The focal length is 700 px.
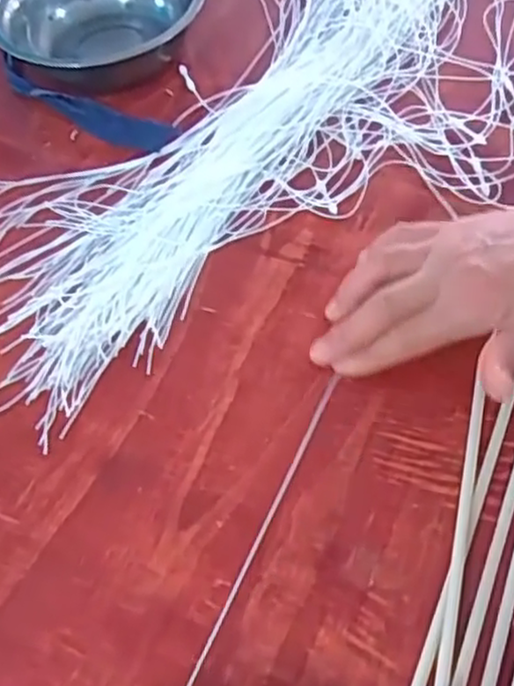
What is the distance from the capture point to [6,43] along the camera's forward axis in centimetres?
51.4

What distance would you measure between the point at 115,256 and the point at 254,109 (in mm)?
147

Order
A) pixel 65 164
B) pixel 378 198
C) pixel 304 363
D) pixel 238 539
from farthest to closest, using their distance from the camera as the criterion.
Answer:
pixel 65 164 > pixel 378 198 > pixel 304 363 > pixel 238 539

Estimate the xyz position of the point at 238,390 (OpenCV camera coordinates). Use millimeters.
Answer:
(-10, 27, 398)

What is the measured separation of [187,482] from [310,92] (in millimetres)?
288

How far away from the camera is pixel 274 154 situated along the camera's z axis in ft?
1.556

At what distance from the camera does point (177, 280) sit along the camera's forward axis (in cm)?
43.0

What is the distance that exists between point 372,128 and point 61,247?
227 mm

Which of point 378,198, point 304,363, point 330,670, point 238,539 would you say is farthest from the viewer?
point 378,198

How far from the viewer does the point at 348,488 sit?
0.360 metres

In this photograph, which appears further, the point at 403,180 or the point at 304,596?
the point at 403,180

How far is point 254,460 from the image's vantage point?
37.4 cm

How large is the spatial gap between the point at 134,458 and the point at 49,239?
0.167 m

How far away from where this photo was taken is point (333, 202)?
45.7cm

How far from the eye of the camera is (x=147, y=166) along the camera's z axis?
1.628 ft

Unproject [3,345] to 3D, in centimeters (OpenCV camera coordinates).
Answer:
(-15.1, 0.2, 42.3)

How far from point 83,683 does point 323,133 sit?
0.363 metres

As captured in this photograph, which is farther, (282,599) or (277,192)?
(277,192)

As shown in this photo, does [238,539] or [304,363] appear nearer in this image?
[238,539]

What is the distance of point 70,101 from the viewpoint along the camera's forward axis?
52.6cm

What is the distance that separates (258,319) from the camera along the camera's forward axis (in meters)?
0.423

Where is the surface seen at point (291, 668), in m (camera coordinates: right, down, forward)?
(0.016, 0.146, 0.318)

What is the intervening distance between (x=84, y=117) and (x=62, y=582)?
1.091ft
